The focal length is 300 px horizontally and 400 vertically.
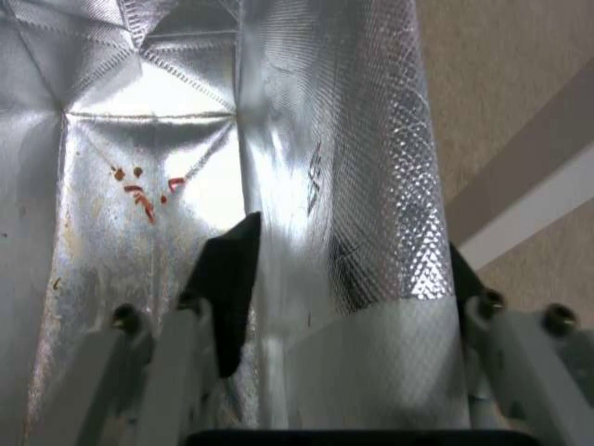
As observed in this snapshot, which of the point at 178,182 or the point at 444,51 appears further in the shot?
the point at 444,51

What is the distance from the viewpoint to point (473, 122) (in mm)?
420

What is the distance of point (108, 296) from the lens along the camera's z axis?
267mm

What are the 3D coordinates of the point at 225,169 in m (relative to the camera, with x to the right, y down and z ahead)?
(-0.078, -0.045, 0.322)

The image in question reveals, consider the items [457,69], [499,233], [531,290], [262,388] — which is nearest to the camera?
[499,233]

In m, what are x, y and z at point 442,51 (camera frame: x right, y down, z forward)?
(0.223, -0.201, 0.459)

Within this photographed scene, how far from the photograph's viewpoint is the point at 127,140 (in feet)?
1.026

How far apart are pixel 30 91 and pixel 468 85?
54.5 cm

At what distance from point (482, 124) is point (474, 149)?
0.142 ft

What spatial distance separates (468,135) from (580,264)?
176mm

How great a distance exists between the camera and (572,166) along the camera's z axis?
0.469 ft

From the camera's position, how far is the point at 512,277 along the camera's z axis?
1.125 feet

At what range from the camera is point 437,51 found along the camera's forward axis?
0.459m

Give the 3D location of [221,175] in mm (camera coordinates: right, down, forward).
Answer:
(-82, -39, 319)

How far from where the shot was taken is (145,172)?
12.00 inches

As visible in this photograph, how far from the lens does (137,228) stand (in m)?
0.291

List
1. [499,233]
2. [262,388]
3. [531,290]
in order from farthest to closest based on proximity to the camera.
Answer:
1. [531,290]
2. [262,388]
3. [499,233]

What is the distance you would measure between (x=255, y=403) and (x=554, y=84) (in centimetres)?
58.7

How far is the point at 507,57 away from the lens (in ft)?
1.596

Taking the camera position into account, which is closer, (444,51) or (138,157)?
(138,157)

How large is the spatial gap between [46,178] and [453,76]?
520 millimetres

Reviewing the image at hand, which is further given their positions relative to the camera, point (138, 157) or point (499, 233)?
point (138, 157)

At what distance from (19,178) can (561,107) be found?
0.405m
